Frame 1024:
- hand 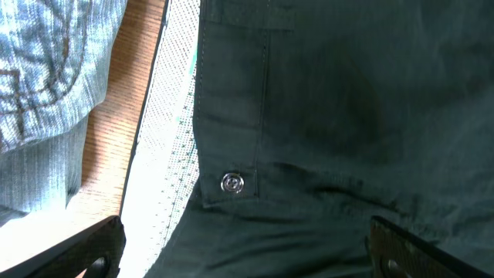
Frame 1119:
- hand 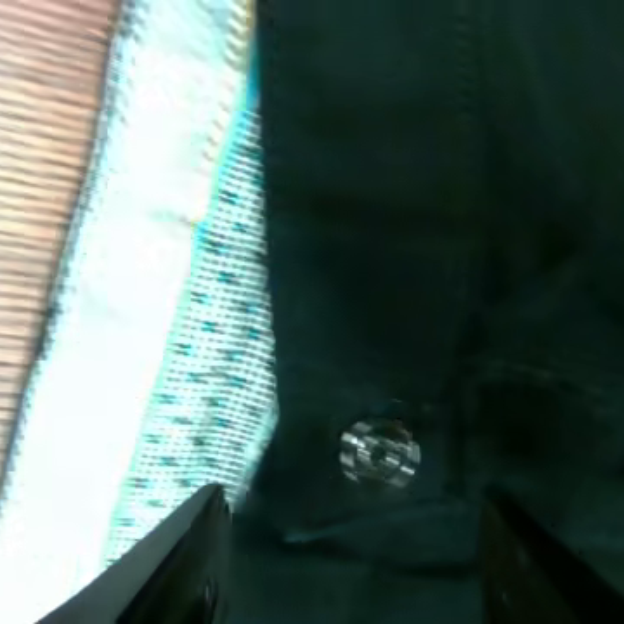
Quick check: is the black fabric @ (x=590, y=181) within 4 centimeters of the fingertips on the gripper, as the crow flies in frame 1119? Nope.
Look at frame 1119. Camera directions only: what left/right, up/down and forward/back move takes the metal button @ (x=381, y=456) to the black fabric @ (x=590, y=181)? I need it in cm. right 4.6, up 6.1 and forward 0.0
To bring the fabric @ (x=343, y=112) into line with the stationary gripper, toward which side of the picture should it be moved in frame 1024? left
